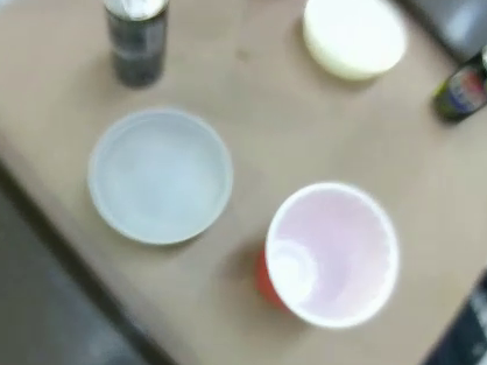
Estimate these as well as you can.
- grip width for the bowl (cm): 11.6
- the bowl range from camera (cm): 35.0
